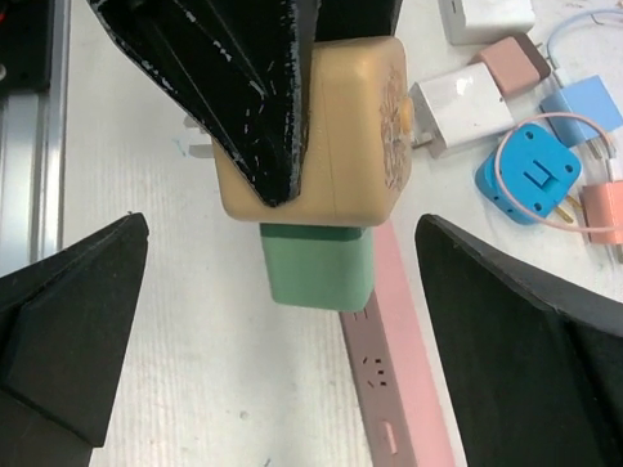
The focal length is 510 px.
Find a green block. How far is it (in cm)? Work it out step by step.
Position in the image: (319, 266)
Opposite edges: (266, 266), (372, 270)
Span in pixels = sqrt((372 - 266)^2 + (270 - 266)^2) = 106 px
Physical span ≈ 4.1 cm
Depth = focal length * physical span / span in pixels = 510 * 4.1 / 106 = 19.7 cm
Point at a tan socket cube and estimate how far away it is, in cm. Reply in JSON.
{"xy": [359, 142], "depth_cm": 14.7}
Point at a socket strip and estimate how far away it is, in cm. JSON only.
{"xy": [402, 414], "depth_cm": 27.8}
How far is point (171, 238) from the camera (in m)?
0.347
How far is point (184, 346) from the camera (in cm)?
32.6
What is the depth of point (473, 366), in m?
0.105
